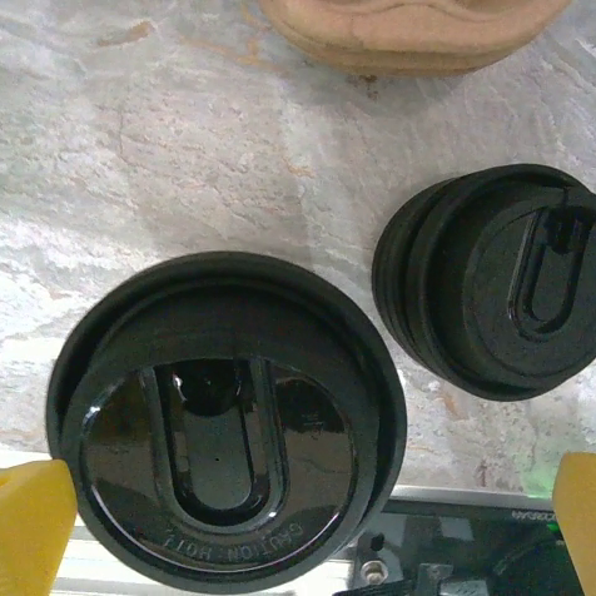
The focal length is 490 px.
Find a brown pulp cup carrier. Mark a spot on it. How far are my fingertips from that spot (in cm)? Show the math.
Where the fingertips would meet: pixel (315, 481), depth ≈ 9.3 cm
Brown pulp cup carrier: pixel (410, 35), depth ≈ 13.9 cm
Forward = object depth − fingertip depth = 13.9 − 9.3 = 4.6 cm
Right of the fingertips ≈ 2.8 cm
Down from the fingertips ≈ -11.0 cm
Distance = √(forward² + right² + down²) = √(4.6² + 2.8² + (-11.0)²) = 12.2 cm
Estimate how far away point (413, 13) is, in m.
0.139
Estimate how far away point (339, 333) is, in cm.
12.1
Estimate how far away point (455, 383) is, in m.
0.180
